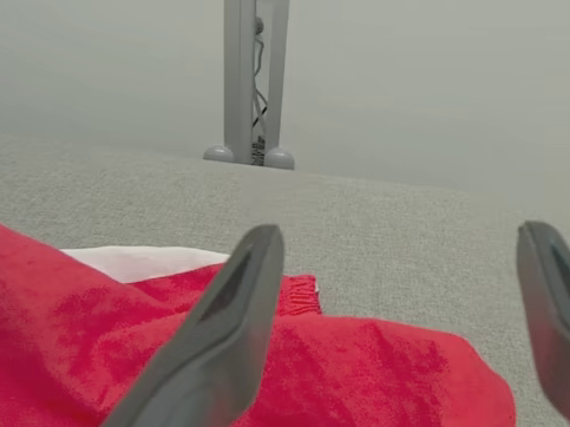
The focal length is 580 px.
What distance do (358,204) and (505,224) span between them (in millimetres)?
115

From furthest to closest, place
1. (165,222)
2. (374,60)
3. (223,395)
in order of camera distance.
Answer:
1. (374,60)
2. (165,222)
3. (223,395)

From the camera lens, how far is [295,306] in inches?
10.78

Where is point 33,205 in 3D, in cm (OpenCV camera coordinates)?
(-15.1, -0.6, 38.6)

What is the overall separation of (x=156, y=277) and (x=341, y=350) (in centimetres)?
12.1

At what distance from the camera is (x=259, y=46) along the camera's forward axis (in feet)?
2.341

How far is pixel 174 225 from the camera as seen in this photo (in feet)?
1.242

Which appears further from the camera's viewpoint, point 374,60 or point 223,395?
point 374,60

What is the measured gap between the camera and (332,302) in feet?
1.064

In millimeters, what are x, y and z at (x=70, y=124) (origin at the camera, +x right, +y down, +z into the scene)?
(-265, -113, 775)

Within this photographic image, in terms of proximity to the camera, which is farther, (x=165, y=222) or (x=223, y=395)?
(x=165, y=222)

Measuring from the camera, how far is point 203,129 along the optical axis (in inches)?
30.07

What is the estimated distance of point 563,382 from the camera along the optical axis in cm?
7.8

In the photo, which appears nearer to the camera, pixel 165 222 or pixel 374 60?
pixel 165 222

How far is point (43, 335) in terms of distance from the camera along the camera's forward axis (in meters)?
0.239

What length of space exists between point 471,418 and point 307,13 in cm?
57.9

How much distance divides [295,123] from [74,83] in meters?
0.268

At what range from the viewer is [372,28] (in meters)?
0.677

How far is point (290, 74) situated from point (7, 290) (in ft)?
1.749

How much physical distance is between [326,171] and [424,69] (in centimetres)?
19.5

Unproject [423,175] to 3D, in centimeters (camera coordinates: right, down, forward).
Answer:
(18.6, -5.0, 77.9)

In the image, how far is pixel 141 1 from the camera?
2.227 ft

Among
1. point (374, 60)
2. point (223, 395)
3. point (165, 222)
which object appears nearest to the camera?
point (223, 395)
